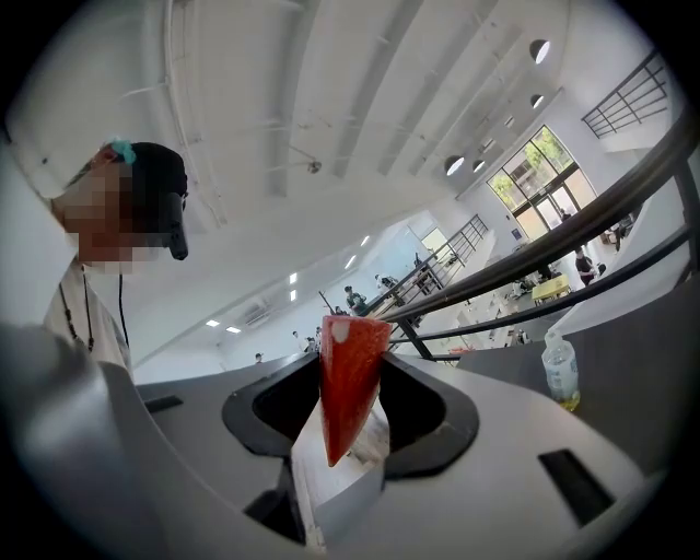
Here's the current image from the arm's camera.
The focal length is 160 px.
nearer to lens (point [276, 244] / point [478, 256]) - Point [276, 244]
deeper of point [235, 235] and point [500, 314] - Point [500, 314]
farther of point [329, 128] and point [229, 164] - Point [329, 128]
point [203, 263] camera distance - 2.01 metres
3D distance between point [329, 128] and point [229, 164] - 1.65 metres
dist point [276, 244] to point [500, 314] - 5.75 metres
